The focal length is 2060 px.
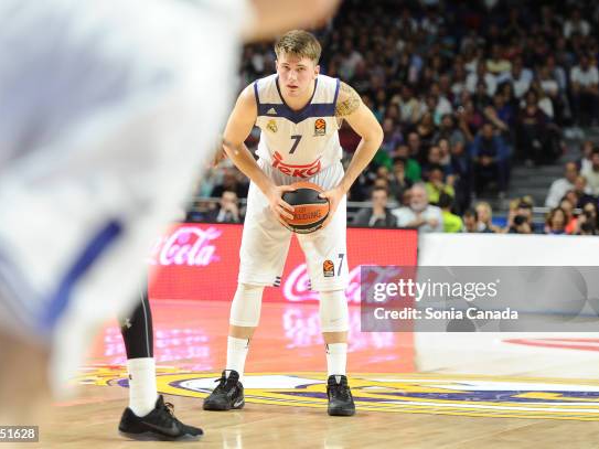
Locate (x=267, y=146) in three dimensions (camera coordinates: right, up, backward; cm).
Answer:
(-19, 45, -1193)

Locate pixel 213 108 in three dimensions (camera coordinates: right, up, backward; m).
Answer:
(-0.10, 0.13, -2.33)

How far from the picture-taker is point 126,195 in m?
2.22

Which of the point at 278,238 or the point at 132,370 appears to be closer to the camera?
the point at 132,370

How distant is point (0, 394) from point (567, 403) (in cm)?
994

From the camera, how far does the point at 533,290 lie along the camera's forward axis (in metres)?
22.2

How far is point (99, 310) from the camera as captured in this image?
223 cm

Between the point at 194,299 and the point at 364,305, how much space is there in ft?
9.55

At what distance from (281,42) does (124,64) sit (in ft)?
29.3

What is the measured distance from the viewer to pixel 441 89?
3587 cm

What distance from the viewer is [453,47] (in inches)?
1551

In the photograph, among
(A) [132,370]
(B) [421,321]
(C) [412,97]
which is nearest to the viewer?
(A) [132,370]

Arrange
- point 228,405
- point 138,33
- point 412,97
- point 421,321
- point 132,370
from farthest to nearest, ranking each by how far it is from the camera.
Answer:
point 412,97 > point 421,321 > point 228,405 > point 132,370 > point 138,33

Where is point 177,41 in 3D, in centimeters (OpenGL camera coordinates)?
(-14, 20, -228)

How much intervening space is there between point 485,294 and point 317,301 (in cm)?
292

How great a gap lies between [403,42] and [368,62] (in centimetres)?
142

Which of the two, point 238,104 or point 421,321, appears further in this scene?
point 421,321

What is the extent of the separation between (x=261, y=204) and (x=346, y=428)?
2023 mm

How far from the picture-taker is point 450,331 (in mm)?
19935

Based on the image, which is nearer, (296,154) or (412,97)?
(296,154)

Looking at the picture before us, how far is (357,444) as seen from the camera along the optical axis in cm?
948

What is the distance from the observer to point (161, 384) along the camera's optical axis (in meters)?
13.0

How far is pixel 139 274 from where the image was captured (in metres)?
2.37
